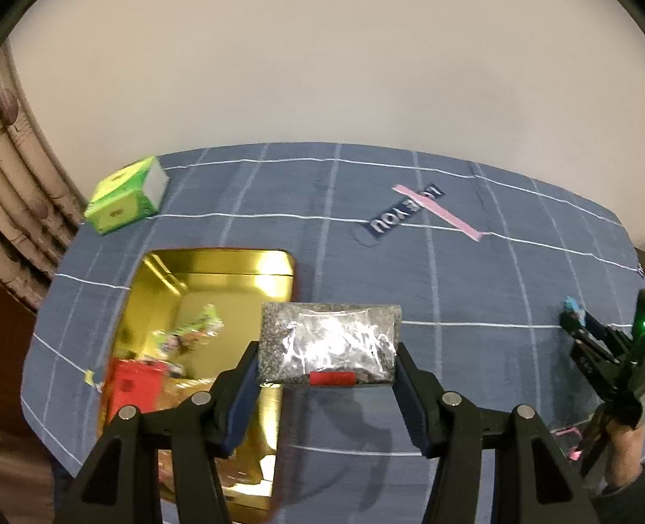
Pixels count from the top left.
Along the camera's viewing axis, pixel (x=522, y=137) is 32.2cm out.
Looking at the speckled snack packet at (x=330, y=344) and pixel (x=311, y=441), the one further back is pixel (x=311, y=441).
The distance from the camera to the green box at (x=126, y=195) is 30.6cm.
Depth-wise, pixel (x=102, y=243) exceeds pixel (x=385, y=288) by 6.8cm.
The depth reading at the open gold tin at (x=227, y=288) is 27.3cm.
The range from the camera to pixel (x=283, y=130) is 41.3cm.
